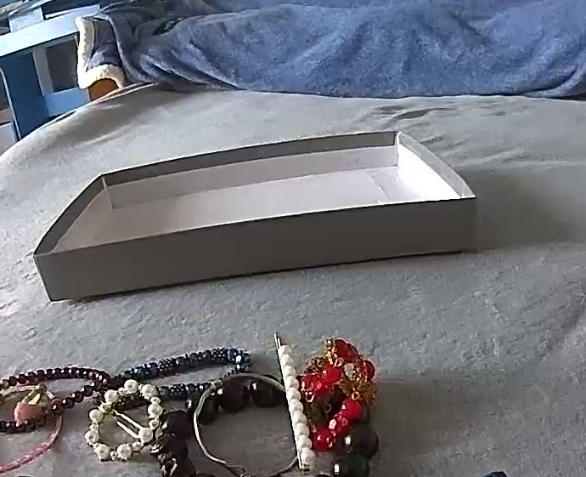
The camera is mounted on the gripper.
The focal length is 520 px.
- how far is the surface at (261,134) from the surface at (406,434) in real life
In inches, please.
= 21
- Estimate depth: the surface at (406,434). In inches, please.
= 8
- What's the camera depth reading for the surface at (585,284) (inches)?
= 11
